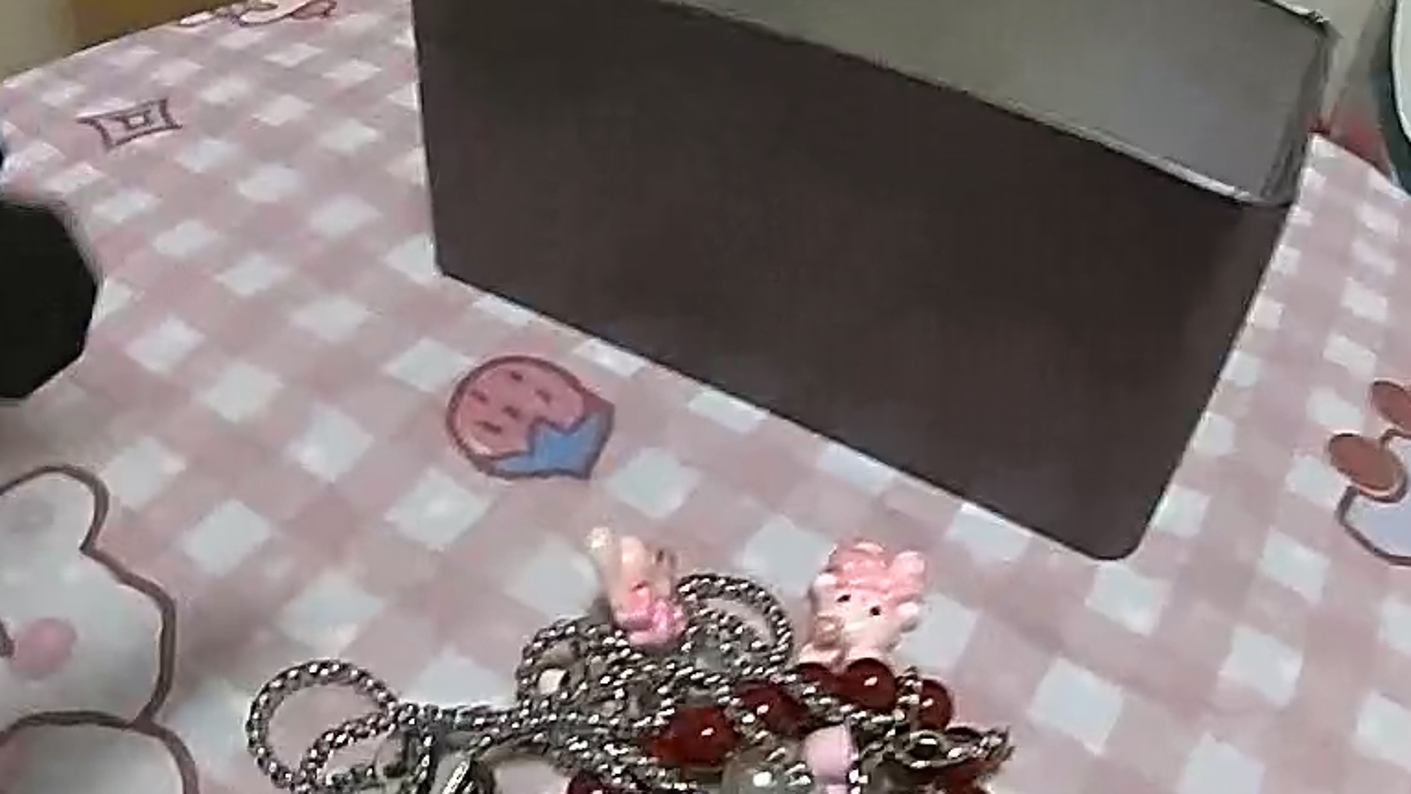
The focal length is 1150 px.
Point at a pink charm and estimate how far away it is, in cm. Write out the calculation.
Pixel: (641, 581)
Edges: (626, 537), (662, 649)
Span in pixels = sqrt((662 - 626)**2 + (649 - 537)**2) = 118 px
Actual span ~ 1.5 cm
Depth = focal length * actual span / span in pixels = 1150 * 1.5 / 118 = 14.6 cm
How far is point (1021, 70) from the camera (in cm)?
21.8
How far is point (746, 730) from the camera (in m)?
0.138
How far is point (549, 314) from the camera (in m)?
0.200
